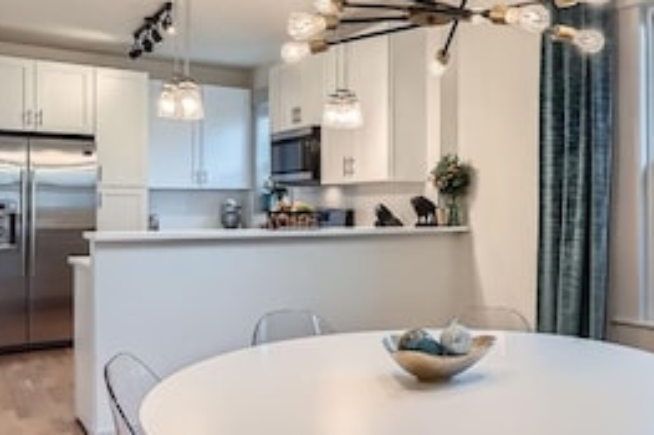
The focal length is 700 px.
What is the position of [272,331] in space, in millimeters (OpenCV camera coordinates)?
(-197, 451, 2840)

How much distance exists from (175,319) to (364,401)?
2.07 meters

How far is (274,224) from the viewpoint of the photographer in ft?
16.1

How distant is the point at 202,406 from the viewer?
1669 millimetres

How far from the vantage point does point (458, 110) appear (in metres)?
4.41

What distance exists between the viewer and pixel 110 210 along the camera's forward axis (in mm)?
6140

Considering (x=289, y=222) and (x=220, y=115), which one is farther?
(x=220, y=115)

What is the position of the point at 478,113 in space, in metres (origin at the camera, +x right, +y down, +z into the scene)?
(0.95, -0.64, 4.19)

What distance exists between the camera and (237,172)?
6.98 meters

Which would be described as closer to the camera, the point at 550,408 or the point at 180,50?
the point at 550,408

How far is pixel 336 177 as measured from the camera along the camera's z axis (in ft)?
17.4

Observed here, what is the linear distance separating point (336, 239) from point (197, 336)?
2.99 feet

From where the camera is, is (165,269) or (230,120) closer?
(165,269)

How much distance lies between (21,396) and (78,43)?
120 inches

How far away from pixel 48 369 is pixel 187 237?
92.5 inches

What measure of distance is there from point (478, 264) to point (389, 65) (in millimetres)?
1477

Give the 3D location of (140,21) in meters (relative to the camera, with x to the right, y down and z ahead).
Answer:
(-1.33, -1.46, 5.41)

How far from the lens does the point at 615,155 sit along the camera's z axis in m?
3.30

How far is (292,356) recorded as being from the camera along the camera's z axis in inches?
84.1

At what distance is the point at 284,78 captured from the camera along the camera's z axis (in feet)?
19.7

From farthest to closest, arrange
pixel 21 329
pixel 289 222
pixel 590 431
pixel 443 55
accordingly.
pixel 21 329
pixel 289 222
pixel 443 55
pixel 590 431

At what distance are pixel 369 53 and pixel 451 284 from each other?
1715 mm

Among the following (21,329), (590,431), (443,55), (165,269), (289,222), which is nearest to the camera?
(590,431)
